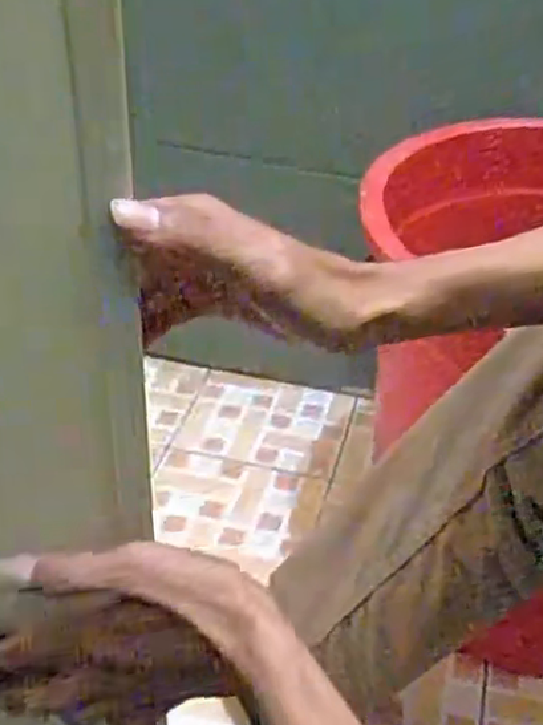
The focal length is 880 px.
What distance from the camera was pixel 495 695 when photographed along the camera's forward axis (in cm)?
83.3

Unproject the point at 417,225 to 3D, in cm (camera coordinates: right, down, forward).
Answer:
(15.7, -14.4, 92.9)

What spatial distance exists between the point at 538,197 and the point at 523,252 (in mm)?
557

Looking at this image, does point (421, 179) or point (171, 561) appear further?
point (421, 179)

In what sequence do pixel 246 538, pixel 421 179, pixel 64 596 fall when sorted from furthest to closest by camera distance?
1. pixel 246 538
2. pixel 421 179
3. pixel 64 596

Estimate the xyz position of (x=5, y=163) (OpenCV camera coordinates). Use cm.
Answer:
(-10.2, -7.7, 36.0)

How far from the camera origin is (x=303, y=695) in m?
0.385

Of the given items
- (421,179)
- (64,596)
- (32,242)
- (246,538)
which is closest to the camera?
(32,242)

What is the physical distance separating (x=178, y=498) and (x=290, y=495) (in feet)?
0.430

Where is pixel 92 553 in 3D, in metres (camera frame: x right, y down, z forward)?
(-0.082, 0.089, 0.415)

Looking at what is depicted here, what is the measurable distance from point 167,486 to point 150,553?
0.641m

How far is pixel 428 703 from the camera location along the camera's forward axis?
82.8 cm

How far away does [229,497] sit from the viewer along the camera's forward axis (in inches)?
41.30

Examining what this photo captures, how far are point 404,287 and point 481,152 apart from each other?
56.0cm

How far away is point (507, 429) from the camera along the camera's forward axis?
21.13 inches

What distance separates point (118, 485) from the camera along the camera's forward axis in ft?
1.347

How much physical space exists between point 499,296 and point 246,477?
0.705m

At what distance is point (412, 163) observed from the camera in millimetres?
869

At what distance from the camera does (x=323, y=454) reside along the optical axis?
3.682 ft

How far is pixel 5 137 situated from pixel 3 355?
0.090 meters

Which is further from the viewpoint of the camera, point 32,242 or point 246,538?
point 246,538

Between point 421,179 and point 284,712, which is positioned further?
point 421,179

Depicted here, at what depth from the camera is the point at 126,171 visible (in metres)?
0.373
